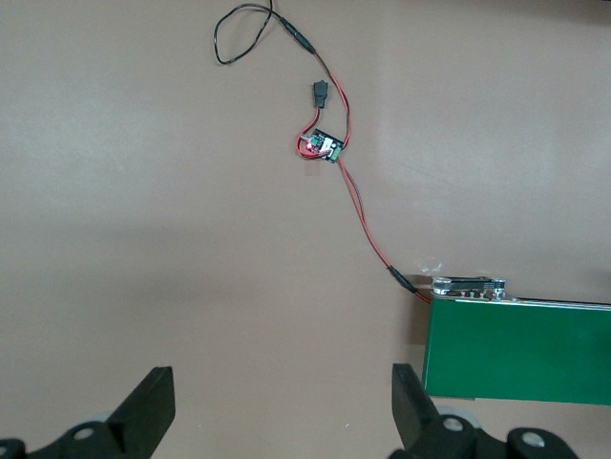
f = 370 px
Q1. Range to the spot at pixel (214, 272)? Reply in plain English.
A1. It's 592 millimetres away.

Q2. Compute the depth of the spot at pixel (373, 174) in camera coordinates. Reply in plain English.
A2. 578 millimetres from the camera.

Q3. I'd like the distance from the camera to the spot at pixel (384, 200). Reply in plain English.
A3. Maybe 584 millimetres.

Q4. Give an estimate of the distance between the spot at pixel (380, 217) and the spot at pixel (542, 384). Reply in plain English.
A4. 349 millimetres or so.

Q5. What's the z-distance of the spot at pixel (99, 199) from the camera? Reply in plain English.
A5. It's about 572 millimetres away.

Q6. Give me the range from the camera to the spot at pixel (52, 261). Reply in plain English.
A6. Depth: 583 millimetres.

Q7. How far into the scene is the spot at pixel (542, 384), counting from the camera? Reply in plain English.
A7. It's 551 millimetres away.

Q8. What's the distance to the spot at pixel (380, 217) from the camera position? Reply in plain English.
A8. Roughly 588 millimetres.

